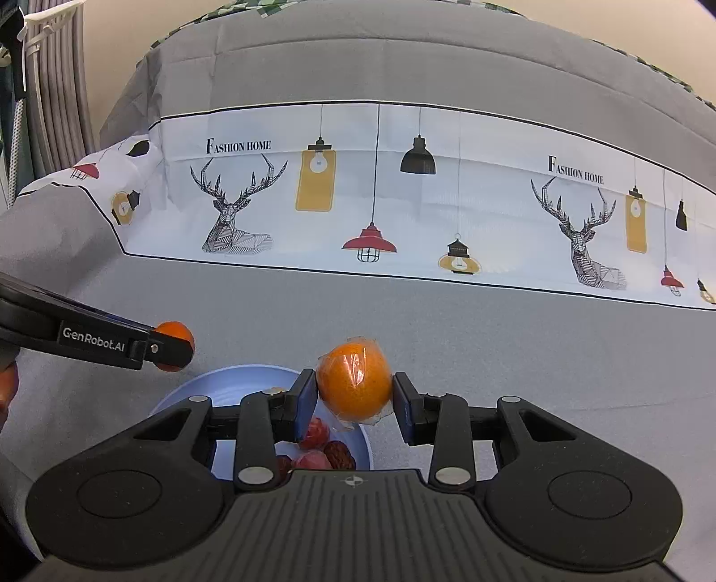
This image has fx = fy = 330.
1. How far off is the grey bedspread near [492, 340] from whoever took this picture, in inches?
approximately 14.5 in
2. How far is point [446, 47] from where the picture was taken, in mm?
approximately 444 mm
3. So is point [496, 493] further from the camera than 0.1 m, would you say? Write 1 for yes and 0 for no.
0
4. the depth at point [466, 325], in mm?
approximately 390 mm
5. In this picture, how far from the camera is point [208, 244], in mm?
approximately 524 mm
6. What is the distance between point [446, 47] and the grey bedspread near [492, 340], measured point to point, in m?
approximately 0.490 m
